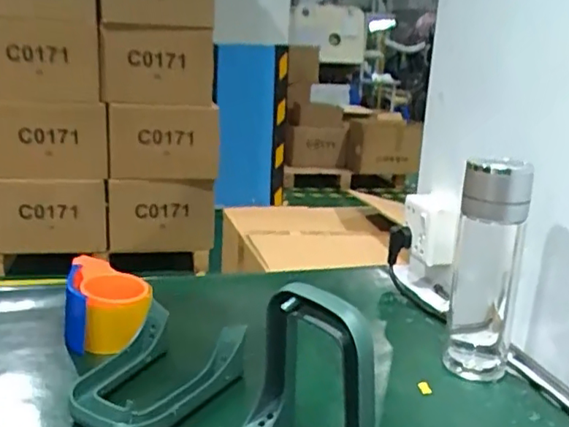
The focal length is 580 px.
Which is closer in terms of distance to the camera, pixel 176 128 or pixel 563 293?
pixel 563 293

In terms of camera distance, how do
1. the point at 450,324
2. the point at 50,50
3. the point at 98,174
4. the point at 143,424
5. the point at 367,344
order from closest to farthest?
1. the point at 367,344
2. the point at 143,424
3. the point at 450,324
4. the point at 50,50
5. the point at 98,174

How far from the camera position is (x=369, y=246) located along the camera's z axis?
43.36 inches

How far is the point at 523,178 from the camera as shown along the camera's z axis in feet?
1.951

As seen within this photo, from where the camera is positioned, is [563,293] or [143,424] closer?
[143,424]

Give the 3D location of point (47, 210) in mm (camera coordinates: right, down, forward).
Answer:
(-1042, -14, 2534)

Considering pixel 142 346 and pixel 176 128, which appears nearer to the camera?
pixel 142 346

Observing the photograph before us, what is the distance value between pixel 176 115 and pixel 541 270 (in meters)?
2.072

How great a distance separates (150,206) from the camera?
259.2 centimetres

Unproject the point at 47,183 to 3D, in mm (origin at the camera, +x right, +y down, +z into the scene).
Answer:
(-971, -121, 2362)

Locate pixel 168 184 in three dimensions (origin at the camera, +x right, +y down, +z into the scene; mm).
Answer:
(-538, -134, 2677)

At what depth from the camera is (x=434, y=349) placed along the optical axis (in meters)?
0.712

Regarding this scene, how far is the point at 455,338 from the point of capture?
0.706m

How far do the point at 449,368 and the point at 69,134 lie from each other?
6.790 ft

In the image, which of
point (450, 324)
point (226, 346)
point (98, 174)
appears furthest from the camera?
point (98, 174)

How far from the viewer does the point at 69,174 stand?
2.457m

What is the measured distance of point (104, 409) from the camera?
1.780 feet

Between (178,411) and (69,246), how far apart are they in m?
2.338

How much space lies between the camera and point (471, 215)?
62.2 cm

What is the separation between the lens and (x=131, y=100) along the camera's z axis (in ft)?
8.157

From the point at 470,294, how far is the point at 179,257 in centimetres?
212.5

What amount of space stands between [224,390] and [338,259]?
1.865 ft

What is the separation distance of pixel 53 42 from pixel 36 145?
1.567 feet
